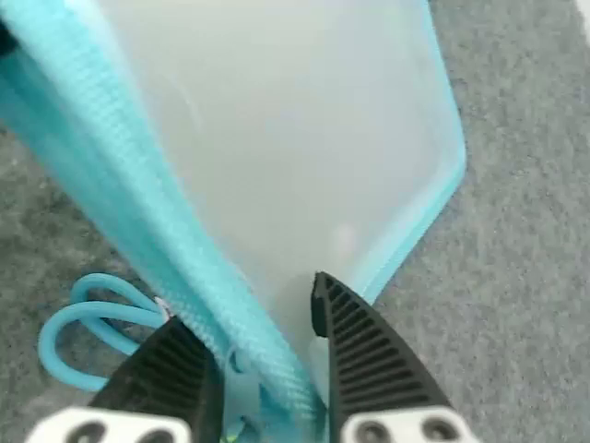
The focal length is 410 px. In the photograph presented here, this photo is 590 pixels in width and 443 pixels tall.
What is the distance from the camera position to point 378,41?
0.647 ft

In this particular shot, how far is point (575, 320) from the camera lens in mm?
284

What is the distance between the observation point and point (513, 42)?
0.899ft

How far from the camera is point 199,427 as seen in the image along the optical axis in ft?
0.242

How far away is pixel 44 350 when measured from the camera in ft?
0.510

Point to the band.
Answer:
(138,204)

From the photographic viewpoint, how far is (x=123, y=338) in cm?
16.8

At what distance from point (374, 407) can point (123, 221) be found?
2.34 inches

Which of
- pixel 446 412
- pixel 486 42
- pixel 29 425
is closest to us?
pixel 446 412

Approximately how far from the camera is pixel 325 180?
0.171m

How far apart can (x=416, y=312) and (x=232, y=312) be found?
169mm

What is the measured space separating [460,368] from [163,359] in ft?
0.673

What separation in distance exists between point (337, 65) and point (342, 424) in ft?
0.481

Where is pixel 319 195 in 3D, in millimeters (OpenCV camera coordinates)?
(6, -11, 169)

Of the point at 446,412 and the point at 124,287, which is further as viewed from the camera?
the point at 124,287

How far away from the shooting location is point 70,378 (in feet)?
0.519

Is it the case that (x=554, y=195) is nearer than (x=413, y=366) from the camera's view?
No

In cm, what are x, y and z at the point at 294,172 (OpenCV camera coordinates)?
(-0.4, -1.9, 16.2)
